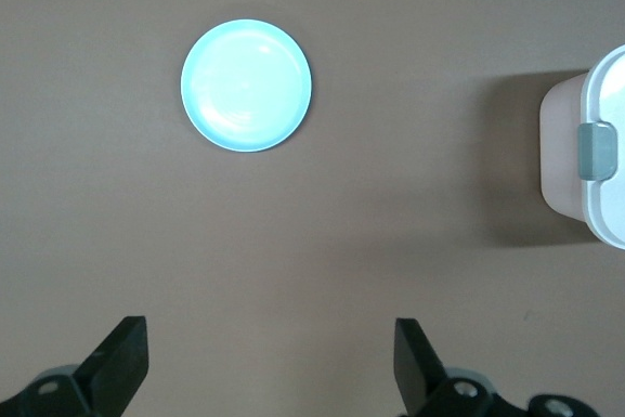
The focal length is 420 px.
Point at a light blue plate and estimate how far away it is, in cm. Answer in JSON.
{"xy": [246, 85], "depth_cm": 60.7}
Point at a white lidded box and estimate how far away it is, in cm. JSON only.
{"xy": [604, 161], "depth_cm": 46.3}
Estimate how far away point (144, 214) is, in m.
0.63
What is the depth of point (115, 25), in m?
0.61
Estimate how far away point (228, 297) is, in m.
0.64
